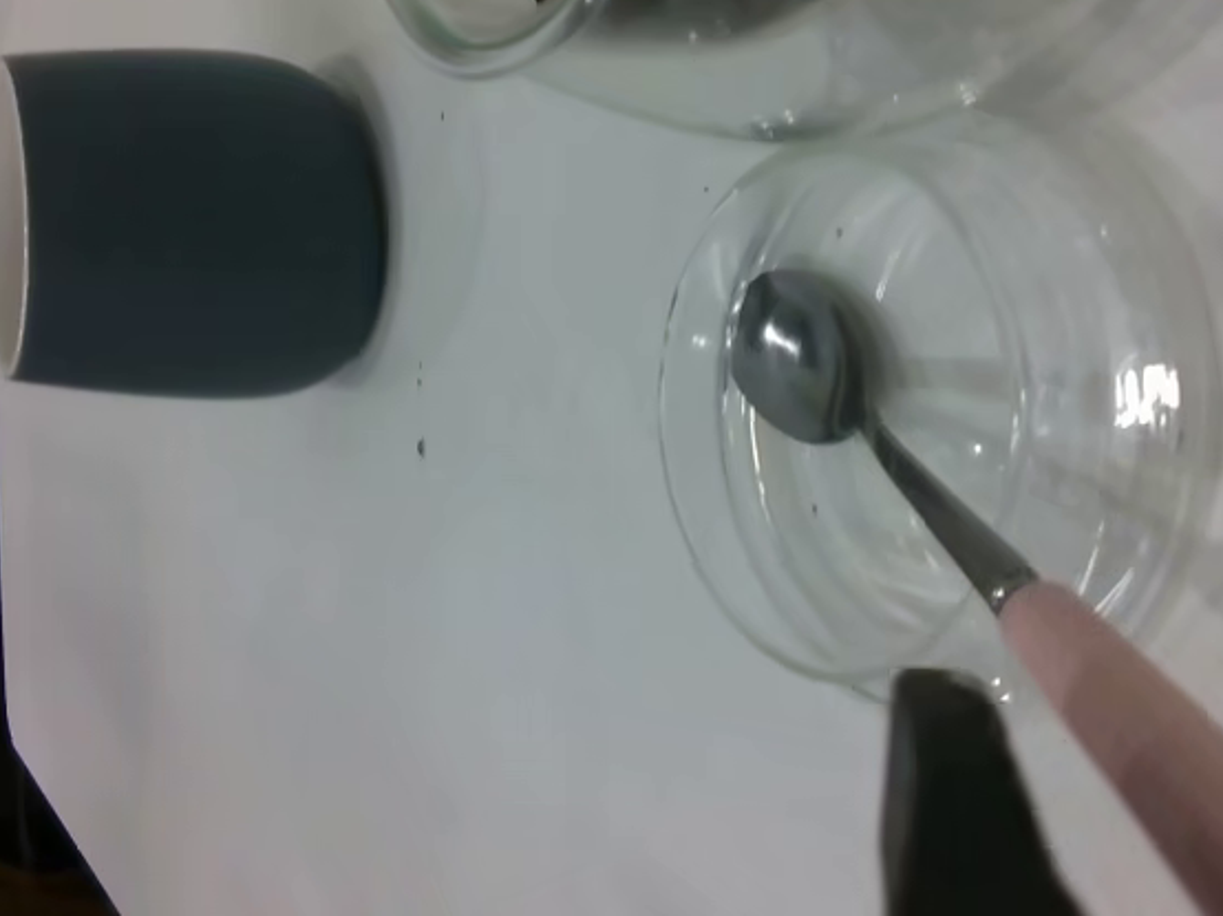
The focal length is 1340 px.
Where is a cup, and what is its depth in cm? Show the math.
Pixel: (184, 232)
Opposite edges: (179, 51), (179, 396)
Apparent size = 396 - 51 = 345 px
True size ≈ 8.9 cm
Depth = focal length * true size / apparent size = 1340 * 8.9 / 345 = 34.6 cm
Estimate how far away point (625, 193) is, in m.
0.271
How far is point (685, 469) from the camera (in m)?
0.259
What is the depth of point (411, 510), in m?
0.364
